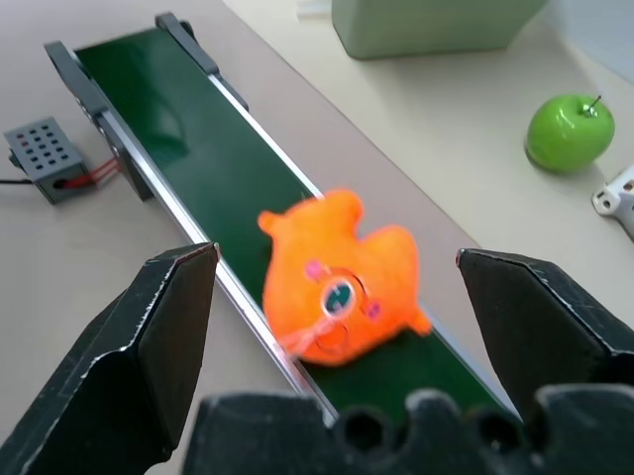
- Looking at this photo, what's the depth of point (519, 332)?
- 78 mm
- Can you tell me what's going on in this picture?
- A dark gripper is held over a small green conveyor belt with a bright orange toy on it, while a green apple and a green container sit on the pale surface beyond.
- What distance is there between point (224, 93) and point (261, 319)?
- 196 mm
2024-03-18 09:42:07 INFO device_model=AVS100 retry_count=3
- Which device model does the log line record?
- The log line records the device model as AVS100.
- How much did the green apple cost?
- I can't tell the apple's price from a photo.
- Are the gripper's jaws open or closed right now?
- Open
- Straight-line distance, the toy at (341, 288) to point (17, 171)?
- 308 mm
